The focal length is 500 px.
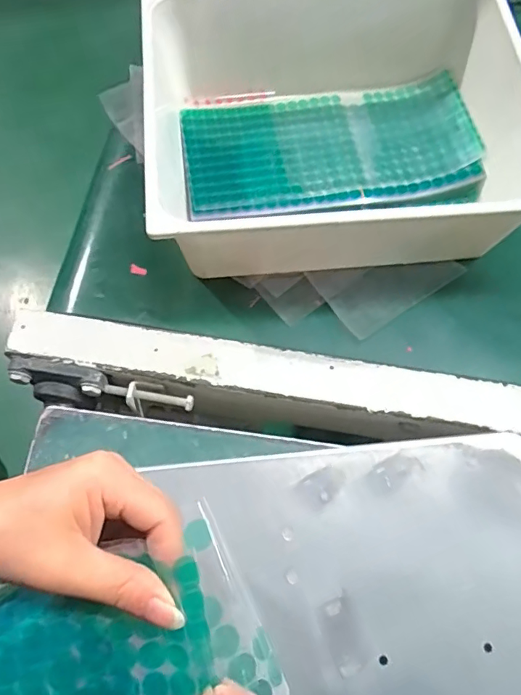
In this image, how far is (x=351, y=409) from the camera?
45.3cm

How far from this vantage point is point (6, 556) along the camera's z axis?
20.3cm

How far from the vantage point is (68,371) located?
1.512 ft

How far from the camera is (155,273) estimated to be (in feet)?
1.637

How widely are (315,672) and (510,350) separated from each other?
351 millimetres

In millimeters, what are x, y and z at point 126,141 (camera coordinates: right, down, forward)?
(-148, -229, 549)

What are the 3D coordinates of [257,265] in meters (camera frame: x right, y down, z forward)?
(-0.003, -0.080, 0.484)

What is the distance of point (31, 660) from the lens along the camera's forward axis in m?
0.216

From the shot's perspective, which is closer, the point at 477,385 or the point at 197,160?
the point at 477,385

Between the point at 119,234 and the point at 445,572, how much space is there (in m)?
0.421

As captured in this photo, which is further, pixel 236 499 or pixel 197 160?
pixel 197 160

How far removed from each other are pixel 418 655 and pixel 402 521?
0.071 m

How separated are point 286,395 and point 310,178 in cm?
24.1

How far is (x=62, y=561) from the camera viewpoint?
0.203 metres

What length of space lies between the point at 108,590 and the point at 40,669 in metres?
0.051

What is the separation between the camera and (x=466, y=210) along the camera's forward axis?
0.400 meters

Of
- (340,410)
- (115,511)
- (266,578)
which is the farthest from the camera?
(340,410)

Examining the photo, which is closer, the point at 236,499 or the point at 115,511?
the point at 115,511

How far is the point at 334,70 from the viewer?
0.566 meters

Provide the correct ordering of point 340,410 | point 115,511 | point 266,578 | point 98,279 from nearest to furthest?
point 115,511 < point 266,578 < point 340,410 < point 98,279

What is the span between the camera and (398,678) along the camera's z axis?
0.275m

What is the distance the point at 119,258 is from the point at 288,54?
0.288m

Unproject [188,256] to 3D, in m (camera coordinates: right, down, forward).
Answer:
(-0.066, -0.083, 0.454)
